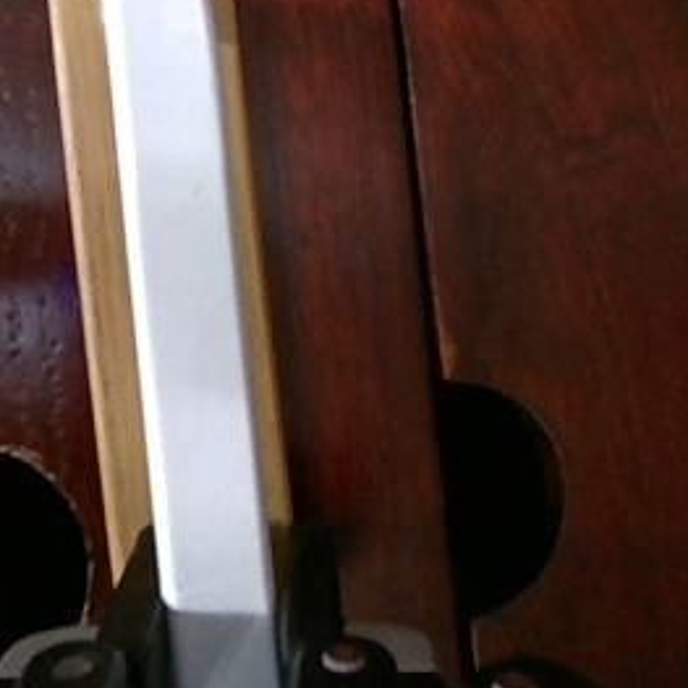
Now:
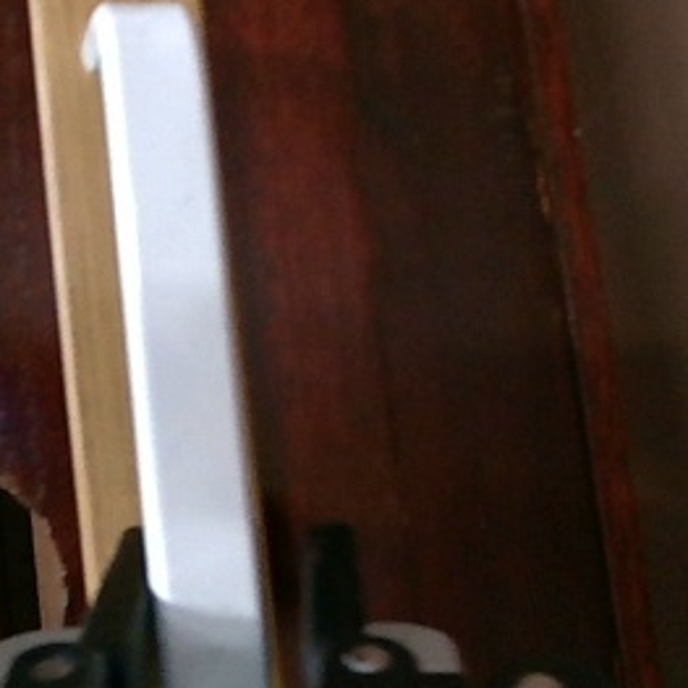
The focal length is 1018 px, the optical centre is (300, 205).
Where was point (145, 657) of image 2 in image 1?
on the gripper
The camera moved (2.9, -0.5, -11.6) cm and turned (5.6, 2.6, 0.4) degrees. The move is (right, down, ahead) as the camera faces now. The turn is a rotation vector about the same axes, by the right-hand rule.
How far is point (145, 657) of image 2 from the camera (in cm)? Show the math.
In image 1: it moves with the camera, so can't triangulate
Estimated depth ≈ 13.1 cm
